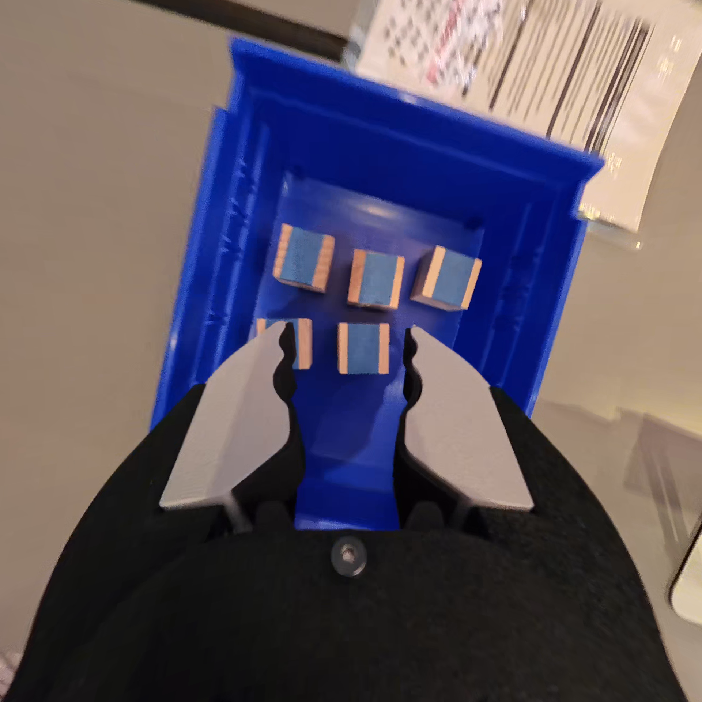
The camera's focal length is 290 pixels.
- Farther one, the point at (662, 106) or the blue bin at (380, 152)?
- The point at (662, 106) is deeper.
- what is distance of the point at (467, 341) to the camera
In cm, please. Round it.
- The camera is 25 centimeters from the point at (467, 341).
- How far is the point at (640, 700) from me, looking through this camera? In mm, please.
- That's 37 millimeters.
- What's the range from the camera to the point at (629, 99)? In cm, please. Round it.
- I'd say 26 centimeters.
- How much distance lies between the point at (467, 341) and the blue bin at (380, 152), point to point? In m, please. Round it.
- Best guess: 0.16 meters.
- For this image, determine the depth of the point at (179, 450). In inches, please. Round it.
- Around 3 inches.
